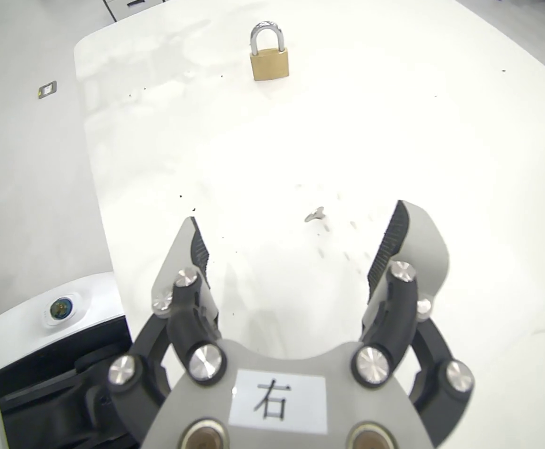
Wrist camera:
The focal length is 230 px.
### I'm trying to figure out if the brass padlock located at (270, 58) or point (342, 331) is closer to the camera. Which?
point (342, 331)

